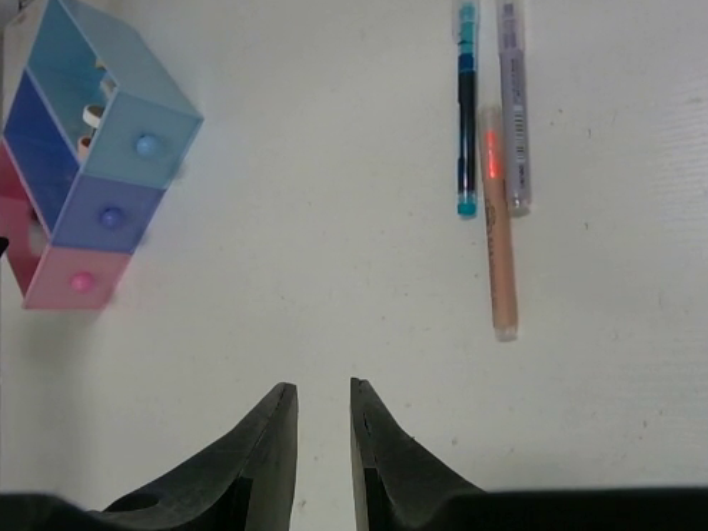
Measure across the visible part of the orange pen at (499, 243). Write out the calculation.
Real size ≈ 12.0 cm
Endpoints: (488, 106), (507, 340)
Apparent size = √((507 - 488)² + (340 - 106)²) = 235 px
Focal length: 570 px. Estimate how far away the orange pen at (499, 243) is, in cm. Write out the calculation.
Depth = focal length · real size / apparent size = 570 · 12.0 / 235 = 29.1 cm
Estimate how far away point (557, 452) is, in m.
0.27
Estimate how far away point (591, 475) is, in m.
0.26
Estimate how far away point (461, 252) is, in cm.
30.4
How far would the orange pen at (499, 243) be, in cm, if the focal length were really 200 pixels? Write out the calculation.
Depth = focal length · real size / apparent size = 200 · 12.0 / 235 = 10.2 cm
